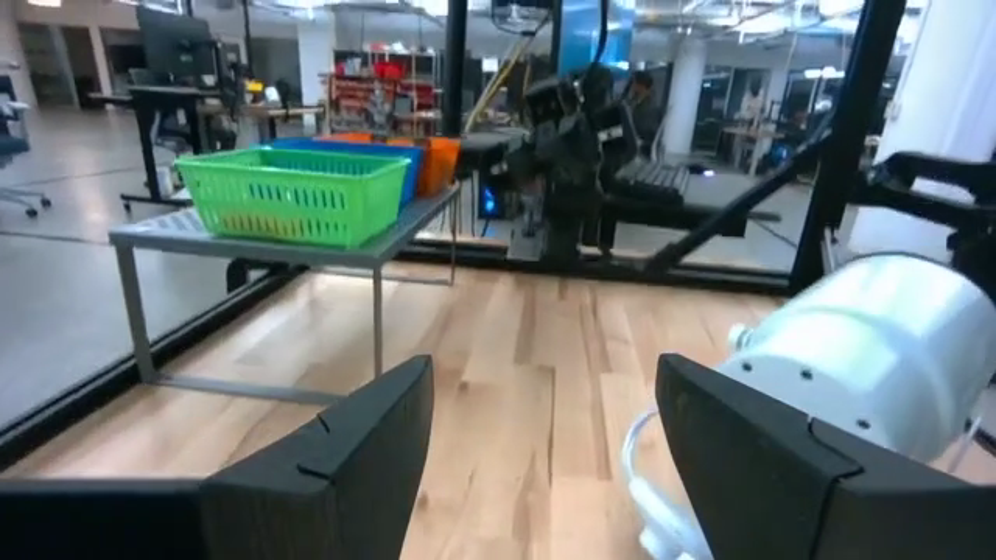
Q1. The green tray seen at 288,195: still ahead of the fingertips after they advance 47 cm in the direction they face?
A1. No

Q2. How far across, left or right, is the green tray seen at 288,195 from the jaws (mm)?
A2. 164 to the left

